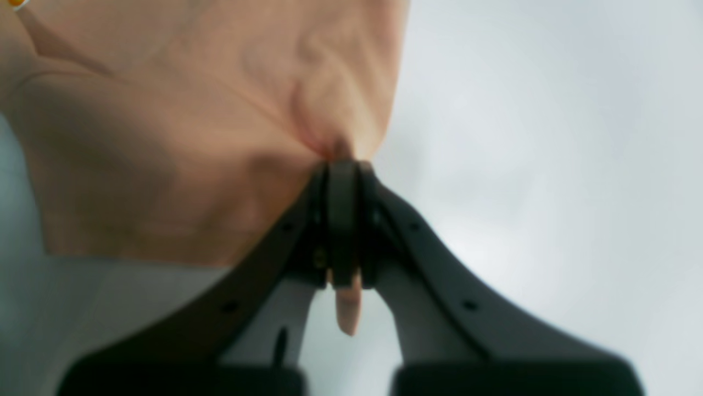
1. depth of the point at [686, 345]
20.4cm
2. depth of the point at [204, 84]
13.0cm
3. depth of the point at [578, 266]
19.1cm
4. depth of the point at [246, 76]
13.2cm
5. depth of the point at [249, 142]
13.2cm
